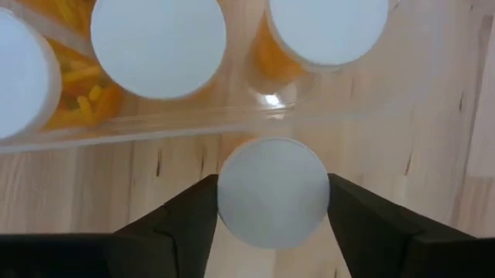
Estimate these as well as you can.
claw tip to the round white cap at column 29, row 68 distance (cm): 10
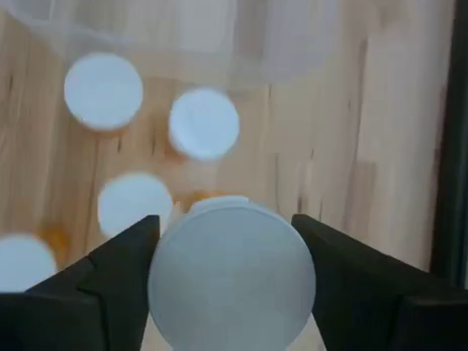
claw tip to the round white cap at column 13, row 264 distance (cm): 13
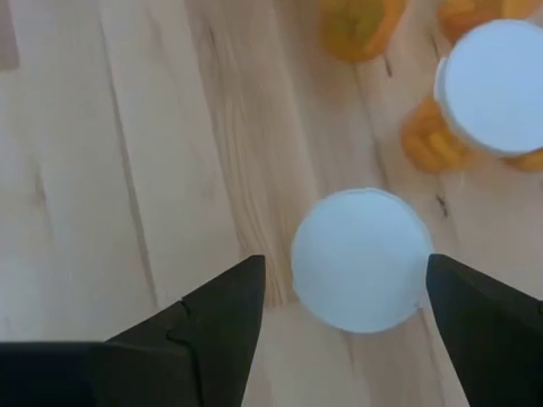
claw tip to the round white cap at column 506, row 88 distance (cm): 8
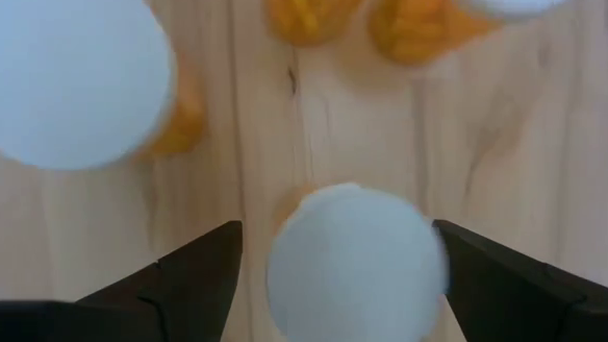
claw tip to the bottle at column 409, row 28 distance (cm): 8
